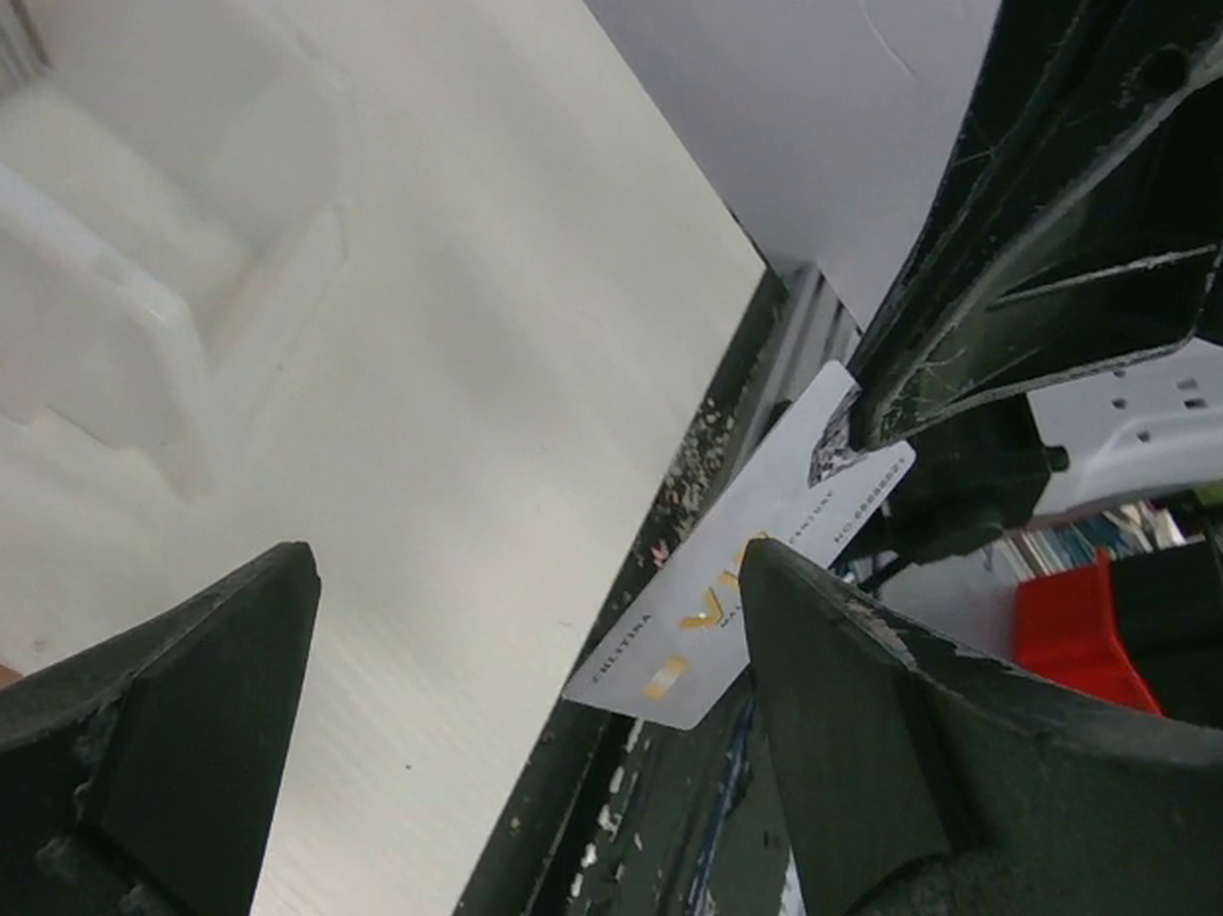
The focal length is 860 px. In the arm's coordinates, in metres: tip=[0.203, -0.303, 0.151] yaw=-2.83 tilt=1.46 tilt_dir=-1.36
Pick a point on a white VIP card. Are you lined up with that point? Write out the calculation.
White VIP card: pixel (667, 659)
Spot straight below the gripper: (194, 708)
Error right in the picture ≈ 0.053 m
Error up in the picture ≈ -0.005 m, after correcting for the viewing angle (in raw pixels, the point is above the landing spot)
Picture right, in the arm's axes = (cos(yaw), sin(yaw)) = (cos(-2.83), sin(-2.83)) = (-0.952, -0.307)
Picture up, in the arm's axes = (-sin(yaw), cos(yaw)) = (0.307, -0.952)
Move = error right × picture right + error up × picture up = 0.053 × (-0.952, -0.307) + (-0.005) × (0.307, -0.952) = (-0.052, -0.012) m
New position = tip + move = (0.203, -0.303) + (-0.052, -0.012) = (0.151, -0.315) m
Length of the move = √((-0.052)² + (-0.012)²) = 0.053 m
Lined up (within 0.02 m)? 0.053 ≥ 0.02, so no
